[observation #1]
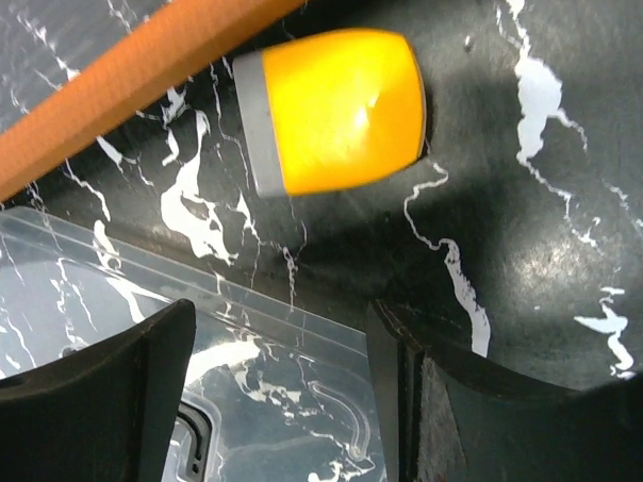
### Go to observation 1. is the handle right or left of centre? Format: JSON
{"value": "left"}

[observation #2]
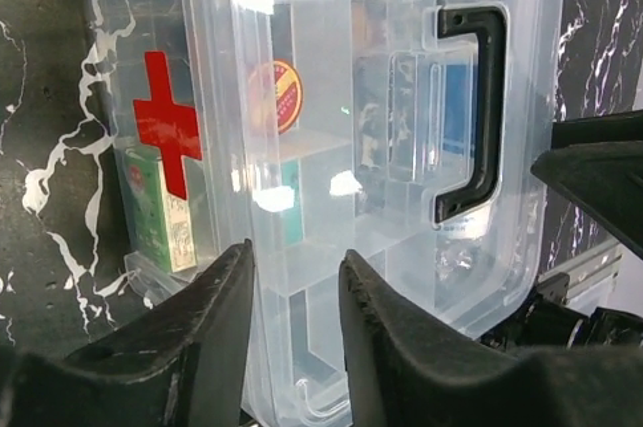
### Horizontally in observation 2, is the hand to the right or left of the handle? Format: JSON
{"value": "left"}

